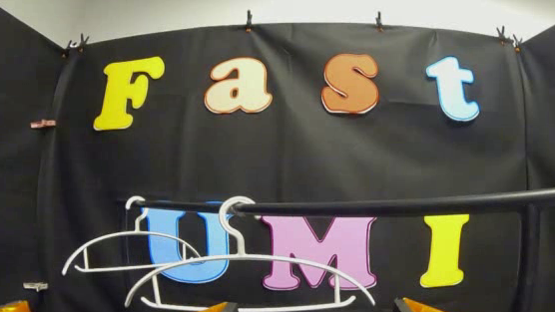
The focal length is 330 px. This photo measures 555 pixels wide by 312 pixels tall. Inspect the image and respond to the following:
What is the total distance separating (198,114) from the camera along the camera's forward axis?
1097mm

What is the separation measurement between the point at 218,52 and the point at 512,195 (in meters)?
1.144

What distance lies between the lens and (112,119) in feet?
3.568

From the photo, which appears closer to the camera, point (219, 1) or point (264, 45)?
point (264, 45)

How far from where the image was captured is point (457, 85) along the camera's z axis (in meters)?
1.062

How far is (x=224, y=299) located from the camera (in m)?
0.955

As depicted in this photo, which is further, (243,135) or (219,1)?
(219,1)

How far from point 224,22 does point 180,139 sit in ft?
2.027

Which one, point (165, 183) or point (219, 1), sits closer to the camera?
point (165, 183)

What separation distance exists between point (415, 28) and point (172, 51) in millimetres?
1013

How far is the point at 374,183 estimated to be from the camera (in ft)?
3.259

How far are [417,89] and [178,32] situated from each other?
3.234ft

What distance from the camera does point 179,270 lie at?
980mm

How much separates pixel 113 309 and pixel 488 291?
4.437 ft

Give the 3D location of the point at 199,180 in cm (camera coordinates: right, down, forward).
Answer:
(-26.2, 9.3, 104.3)

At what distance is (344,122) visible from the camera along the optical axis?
1.058 m

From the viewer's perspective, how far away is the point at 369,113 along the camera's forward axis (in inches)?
41.61

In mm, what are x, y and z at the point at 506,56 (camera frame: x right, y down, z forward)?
(1009, -520, 1097)

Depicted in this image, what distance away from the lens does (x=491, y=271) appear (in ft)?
2.894

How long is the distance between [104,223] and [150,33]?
88.9 centimetres

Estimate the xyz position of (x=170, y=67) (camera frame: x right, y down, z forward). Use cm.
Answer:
(-42.0, -38.5, 114.6)
